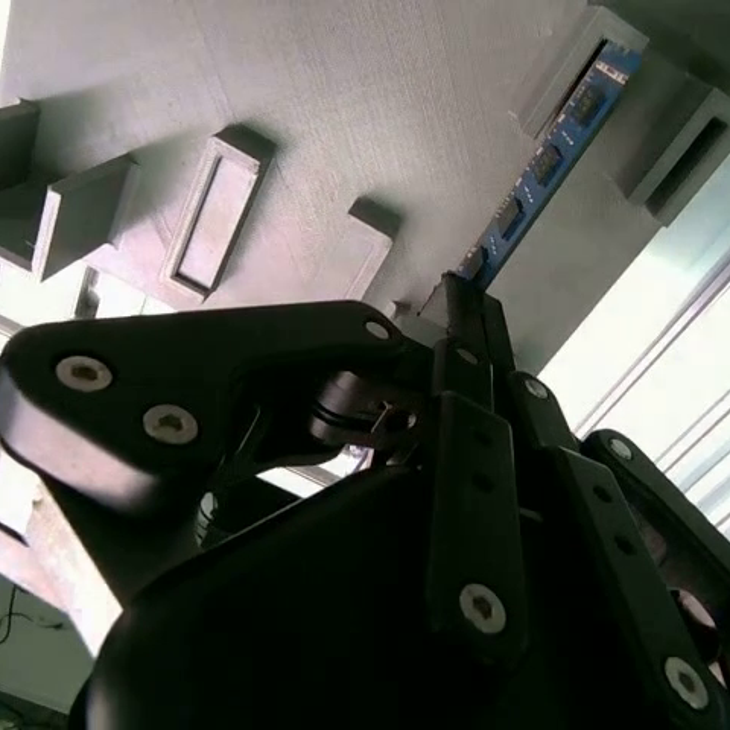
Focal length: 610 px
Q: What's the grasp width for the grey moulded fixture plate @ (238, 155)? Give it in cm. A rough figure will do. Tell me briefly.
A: Just about 2 cm.
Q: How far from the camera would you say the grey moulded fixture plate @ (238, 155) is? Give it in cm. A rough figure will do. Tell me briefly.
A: It's roughly 18 cm from the lens.
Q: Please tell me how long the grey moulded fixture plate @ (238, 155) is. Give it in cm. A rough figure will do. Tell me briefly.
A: My estimate is 6 cm.
